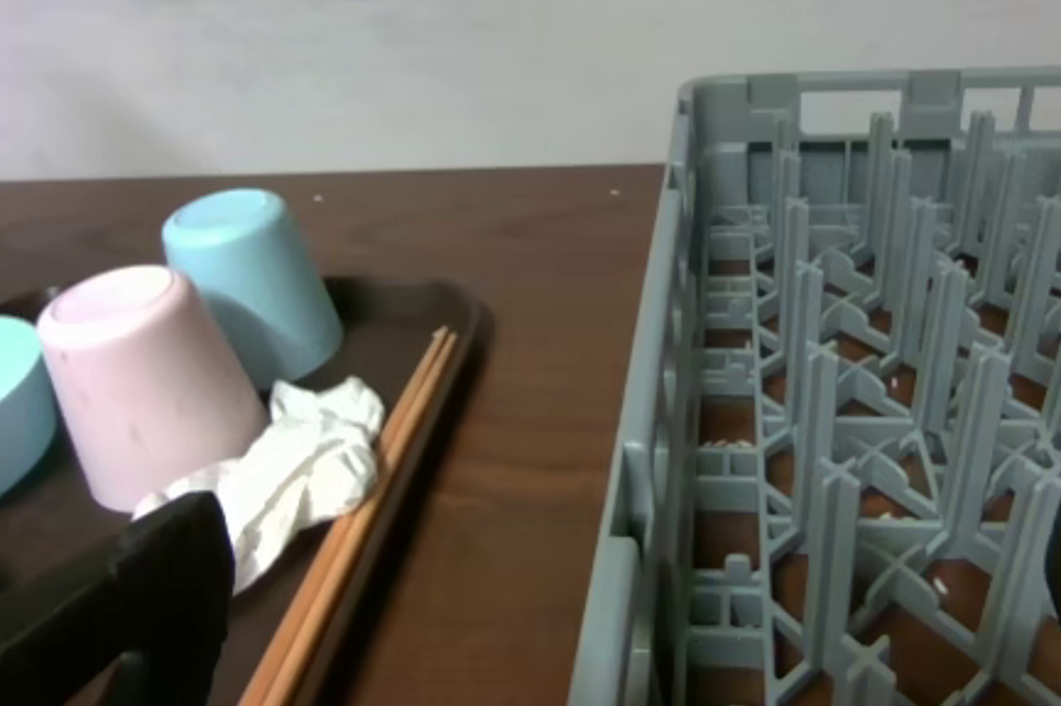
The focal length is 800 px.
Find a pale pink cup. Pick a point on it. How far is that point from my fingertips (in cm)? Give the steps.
Where the fingertips would meet: pixel (643, 558), depth ~ 9.5 cm
Pale pink cup: pixel (158, 403), depth ~ 31.4 cm
Forward = object depth - fingertip depth = 31.4 - 9.5 = 21.9 cm
Right of the fingertips ~ -19.3 cm
Down from the fingertips ~ 2.0 cm
Total distance = sqrt(forward**2 + right**2 + down**2) = sqrt(21.9**2 + (-19.3)**2 + 2.0**2) = 29.3 cm
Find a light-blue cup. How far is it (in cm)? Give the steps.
Position in the image: (236, 246)
Opposite edges: (208, 197), (298, 376)
Apparent size = sqrt((298 - 208)**2 + (376 - 197)**2) = 200 px
Actual size ~ 9.8 cm
Depth = focal length * actual size / apparent size = 800 * 9.8 / 200 = 39.2 cm
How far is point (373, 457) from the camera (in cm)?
32.4
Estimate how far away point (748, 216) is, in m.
0.490
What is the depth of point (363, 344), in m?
0.424
